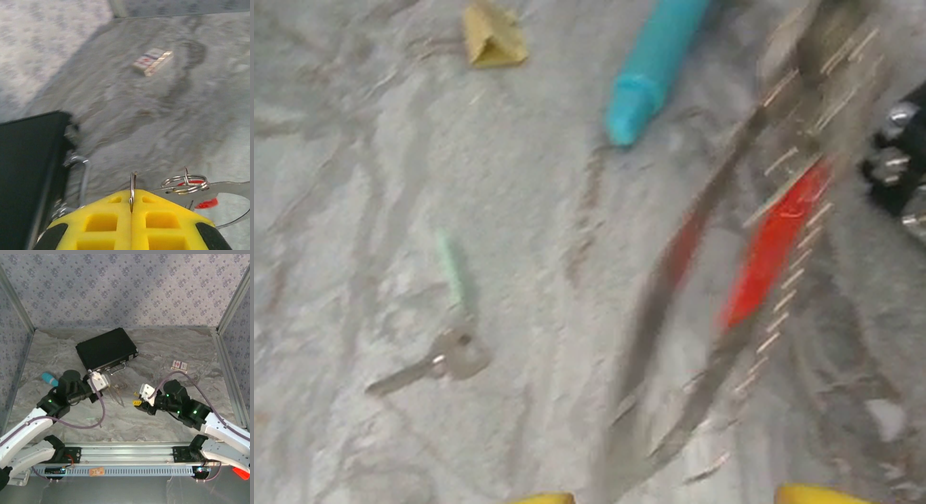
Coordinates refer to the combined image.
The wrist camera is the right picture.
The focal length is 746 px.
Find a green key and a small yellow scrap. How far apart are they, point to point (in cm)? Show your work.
Green key: pixel (464, 360), depth ≈ 33.5 cm
Small yellow scrap: pixel (490, 33), depth ≈ 45.6 cm
Gap in the image plane ≈ 18.3 cm
Depth gap = 45.6 - 33.5 = 12.1 cm
Total distance = √(gap in the image plane² + depth gap²) = √(18.3² + 12.1²) = 21.9 cm
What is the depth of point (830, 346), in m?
0.37
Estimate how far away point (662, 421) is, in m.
0.33
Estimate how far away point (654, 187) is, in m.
0.42
